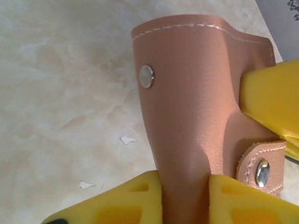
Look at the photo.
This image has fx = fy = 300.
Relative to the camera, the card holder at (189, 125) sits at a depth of 8 centimetres.
